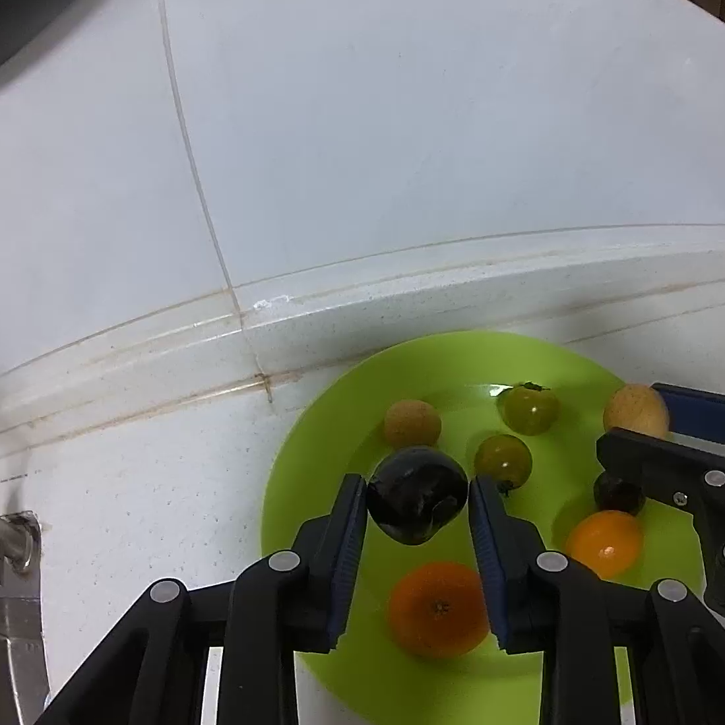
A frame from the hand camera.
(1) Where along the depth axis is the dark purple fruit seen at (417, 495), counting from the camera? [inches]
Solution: Approximately 4.2 inches.
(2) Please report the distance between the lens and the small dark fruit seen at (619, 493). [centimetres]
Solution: Approximately 16.7 centimetres.
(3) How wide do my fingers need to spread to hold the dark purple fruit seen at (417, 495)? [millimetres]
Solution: Approximately 29 millimetres.
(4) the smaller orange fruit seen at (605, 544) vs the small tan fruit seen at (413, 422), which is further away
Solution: The small tan fruit.
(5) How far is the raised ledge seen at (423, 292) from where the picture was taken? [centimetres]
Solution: Approximately 23.2 centimetres.
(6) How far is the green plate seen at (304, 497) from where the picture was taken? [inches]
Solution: Approximately 7.0 inches.
